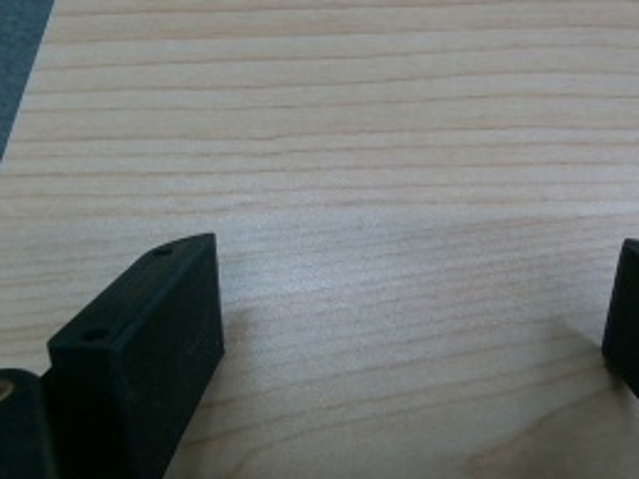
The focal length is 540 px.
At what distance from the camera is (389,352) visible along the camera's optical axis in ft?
0.34

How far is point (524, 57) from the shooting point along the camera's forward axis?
13.8 centimetres

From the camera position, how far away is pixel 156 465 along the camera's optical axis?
0.07m

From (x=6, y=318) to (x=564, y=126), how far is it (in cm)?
13.1

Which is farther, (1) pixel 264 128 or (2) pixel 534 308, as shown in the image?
(1) pixel 264 128

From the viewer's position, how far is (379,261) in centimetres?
11.2

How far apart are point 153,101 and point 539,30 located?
104mm

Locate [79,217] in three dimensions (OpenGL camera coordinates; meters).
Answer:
(-0.053, 0.005, -0.123)

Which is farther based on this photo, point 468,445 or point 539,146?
point 539,146

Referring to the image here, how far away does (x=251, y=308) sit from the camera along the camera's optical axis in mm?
109

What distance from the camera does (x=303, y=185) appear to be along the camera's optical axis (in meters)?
0.12

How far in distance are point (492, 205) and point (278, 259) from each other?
1.92 inches

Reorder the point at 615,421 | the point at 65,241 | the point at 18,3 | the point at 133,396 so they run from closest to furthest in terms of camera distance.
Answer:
1. the point at 133,396
2. the point at 615,421
3. the point at 65,241
4. the point at 18,3

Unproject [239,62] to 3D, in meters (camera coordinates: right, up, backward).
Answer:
(-0.020, 0.046, -0.143)

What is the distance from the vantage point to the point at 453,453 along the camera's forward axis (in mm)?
93

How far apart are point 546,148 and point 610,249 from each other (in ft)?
0.10

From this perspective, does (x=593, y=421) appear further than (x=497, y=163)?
No

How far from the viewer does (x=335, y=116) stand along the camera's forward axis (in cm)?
13.2

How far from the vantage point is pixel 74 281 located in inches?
4.54

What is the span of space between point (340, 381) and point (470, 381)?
25mm

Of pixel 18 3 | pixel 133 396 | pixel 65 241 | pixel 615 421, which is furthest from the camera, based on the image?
pixel 18 3

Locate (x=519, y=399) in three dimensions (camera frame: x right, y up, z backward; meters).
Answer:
(0.038, -0.030, -0.096)

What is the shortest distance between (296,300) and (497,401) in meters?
0.04
